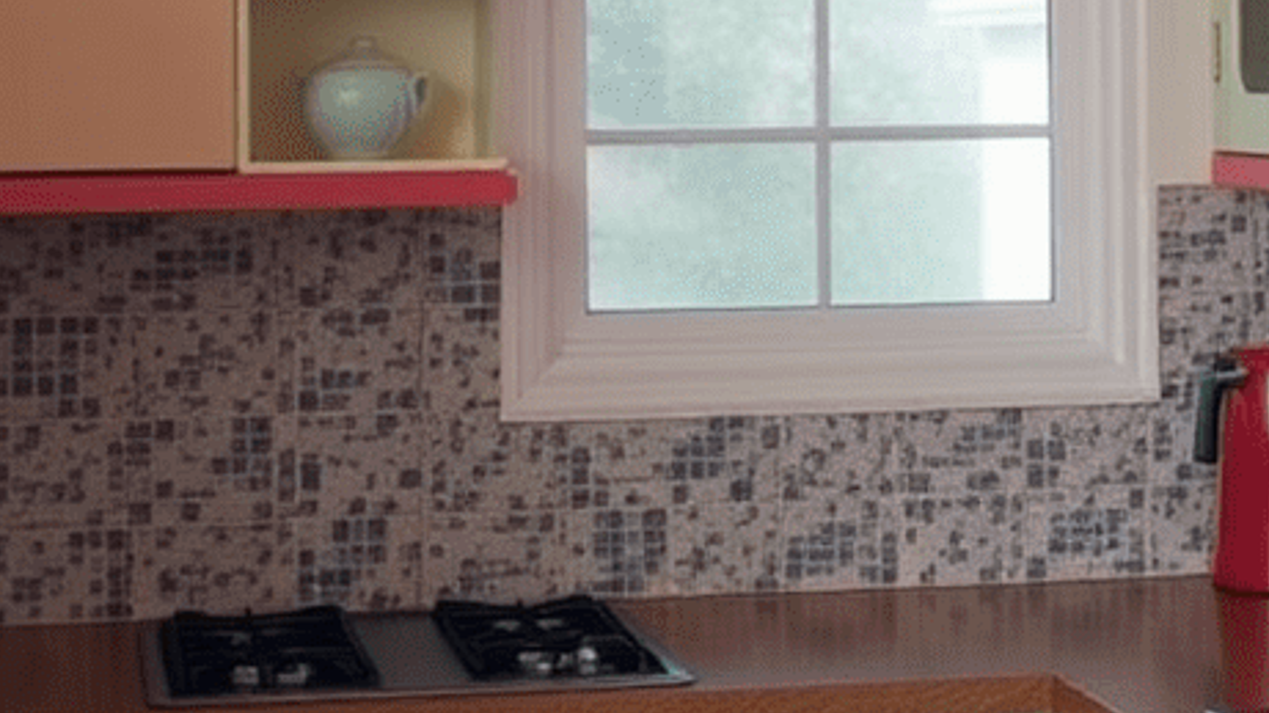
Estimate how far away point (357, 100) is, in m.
4.19
